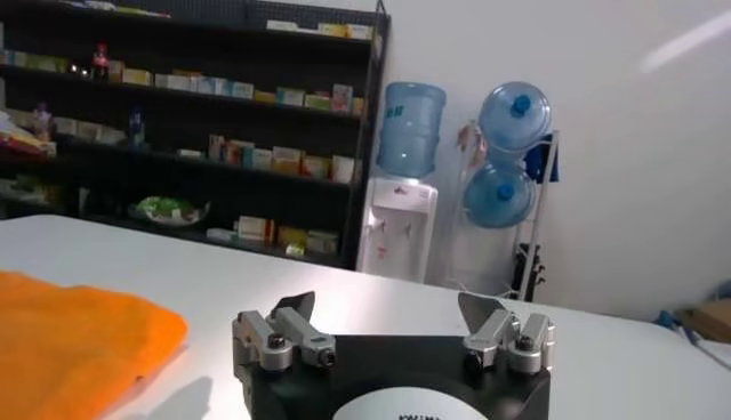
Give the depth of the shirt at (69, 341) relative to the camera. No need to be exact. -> 34 centimeters
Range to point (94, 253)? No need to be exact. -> 60 centimeters
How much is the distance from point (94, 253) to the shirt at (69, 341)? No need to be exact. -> 32 centimeters
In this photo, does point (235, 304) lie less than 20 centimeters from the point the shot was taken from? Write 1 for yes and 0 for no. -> 0
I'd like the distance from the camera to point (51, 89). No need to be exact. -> 209 centimeters
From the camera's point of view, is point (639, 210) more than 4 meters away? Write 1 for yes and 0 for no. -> 0
